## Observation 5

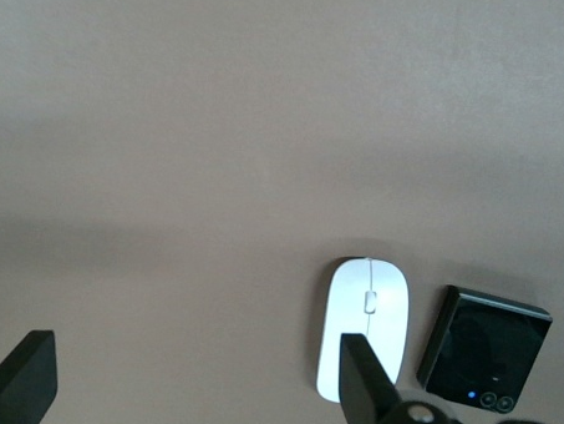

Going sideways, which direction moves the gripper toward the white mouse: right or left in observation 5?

right

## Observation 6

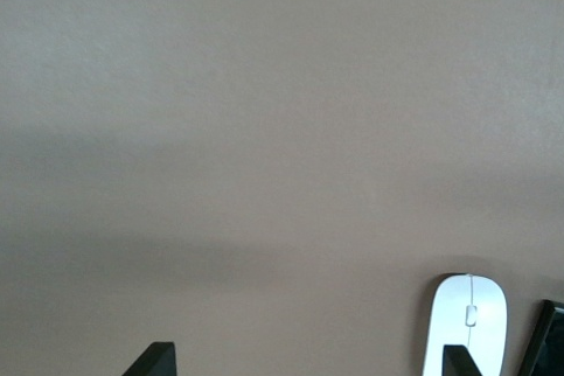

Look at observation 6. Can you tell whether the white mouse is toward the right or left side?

right

